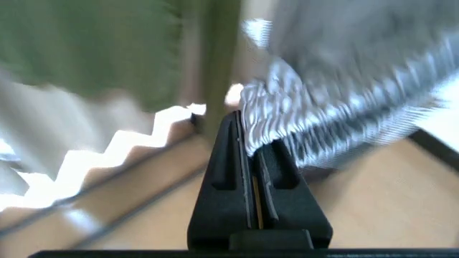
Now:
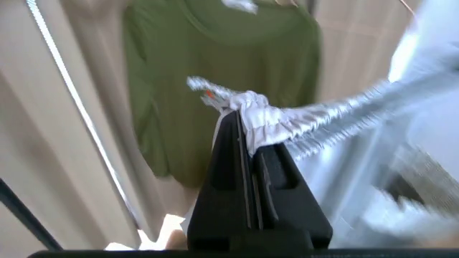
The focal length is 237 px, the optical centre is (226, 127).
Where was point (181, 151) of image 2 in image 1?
[34, 21]
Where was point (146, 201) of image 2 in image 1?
[17, 124]
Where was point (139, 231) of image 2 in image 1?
[23, 169]
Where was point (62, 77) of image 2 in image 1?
out of view
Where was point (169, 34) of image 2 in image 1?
out of view
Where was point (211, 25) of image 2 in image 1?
out of view
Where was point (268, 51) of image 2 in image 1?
out of view
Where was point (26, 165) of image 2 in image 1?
out of view
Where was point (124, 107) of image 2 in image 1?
out of view
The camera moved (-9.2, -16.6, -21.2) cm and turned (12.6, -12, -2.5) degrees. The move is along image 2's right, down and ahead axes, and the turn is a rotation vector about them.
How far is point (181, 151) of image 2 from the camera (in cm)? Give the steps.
Same point in image 1: (34, 21)
Lens distortion: small
Corrected for the turn = (34, 21) rotated by (-12.6, 12, 2.5) degrees = (117, 82)
Parallax in y = 82 - 151 = -69 px
Pixels from centre = 82 - 127 = -45 px
Depth = (focal length * move down - pixels from centre * move ahead) / parallax = (237 * (-16.6) - (-45) * (-21.2)) / (-69) = (-3934.2 - 954) / (-69) = -4888.2 / (-69) = 70.8 cm
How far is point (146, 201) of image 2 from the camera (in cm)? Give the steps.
Same point in image 1: (17, 124)
Lens distortion: small
Corrected for the turn = (17, 124) rotated by (-12.6, 12, 2.5) degrees = (89, 167)
Parallax in x = 89 - 146 = -57 px
Pixels from centre = 89 - 226 = -137 px
Depth = (focal length * move right - pixels from centre * move ahead) / parallax = (237 * (-9.2) - (-137) * (-21.2)) / (-57) = (-2180.4 - 2904.4) / (-57) = -5084.8 / (-57) = 89.2 cm
